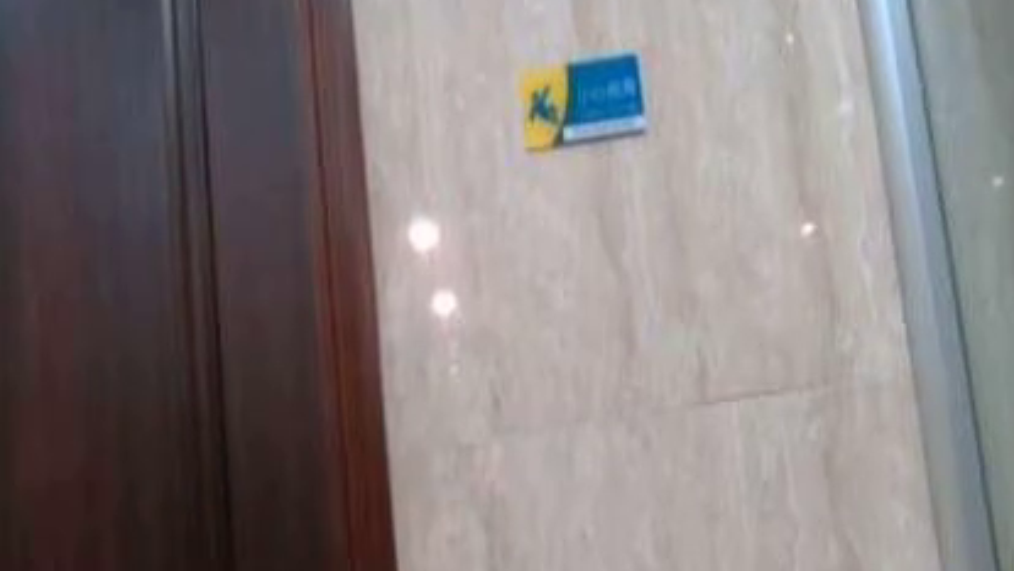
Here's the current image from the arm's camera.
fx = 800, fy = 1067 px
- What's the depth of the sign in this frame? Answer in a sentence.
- It's about 80.3 cm away.
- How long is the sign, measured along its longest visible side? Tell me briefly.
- Estimated 12.4 cm.
